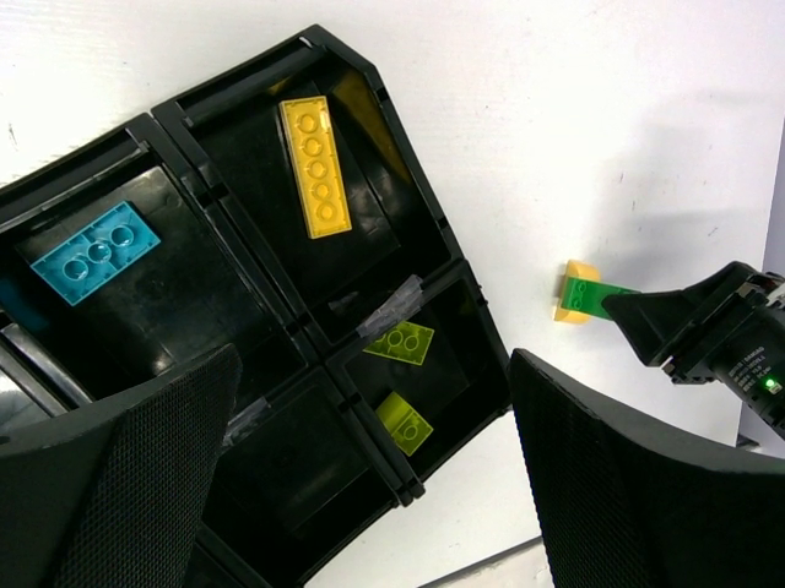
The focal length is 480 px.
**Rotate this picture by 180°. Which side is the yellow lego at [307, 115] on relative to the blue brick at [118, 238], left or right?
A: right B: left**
B

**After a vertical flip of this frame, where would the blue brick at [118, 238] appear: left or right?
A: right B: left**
B

